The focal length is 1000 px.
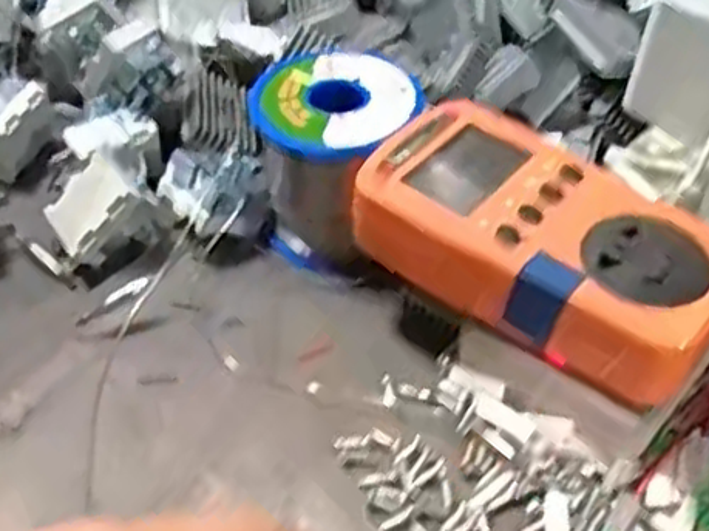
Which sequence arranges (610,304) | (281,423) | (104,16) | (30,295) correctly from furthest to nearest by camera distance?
(104,16) > (30,295) > (281,423) > (610,304)

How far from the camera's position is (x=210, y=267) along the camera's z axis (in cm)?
39.8

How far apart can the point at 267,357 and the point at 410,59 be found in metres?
0.184

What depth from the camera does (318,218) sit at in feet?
1.304

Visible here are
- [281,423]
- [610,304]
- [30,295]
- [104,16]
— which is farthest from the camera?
[104,16]

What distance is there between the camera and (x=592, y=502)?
32.9 centimetres

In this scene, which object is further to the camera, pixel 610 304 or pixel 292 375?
pixel 292 375

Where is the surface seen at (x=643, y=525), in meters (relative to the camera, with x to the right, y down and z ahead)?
(0.094, 0.085, 0.325)

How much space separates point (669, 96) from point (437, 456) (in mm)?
186

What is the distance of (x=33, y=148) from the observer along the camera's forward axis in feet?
1.451

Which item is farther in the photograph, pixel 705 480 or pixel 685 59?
pixel 685 59

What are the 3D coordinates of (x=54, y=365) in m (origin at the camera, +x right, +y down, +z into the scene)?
(-0.109, 0.036, 0.364)

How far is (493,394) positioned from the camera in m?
0.355

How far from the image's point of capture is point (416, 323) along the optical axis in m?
0.385

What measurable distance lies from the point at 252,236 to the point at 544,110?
0.141 meters

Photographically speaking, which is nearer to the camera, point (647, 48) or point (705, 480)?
point (705, 480)

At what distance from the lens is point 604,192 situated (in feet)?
1.129

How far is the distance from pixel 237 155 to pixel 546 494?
182 mm

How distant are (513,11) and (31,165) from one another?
0.787 feet

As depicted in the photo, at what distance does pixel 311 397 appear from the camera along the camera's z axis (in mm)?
365

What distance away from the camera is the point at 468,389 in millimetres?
361

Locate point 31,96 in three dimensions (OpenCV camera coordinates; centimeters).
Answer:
(-14.2, -7.5, 44.0)
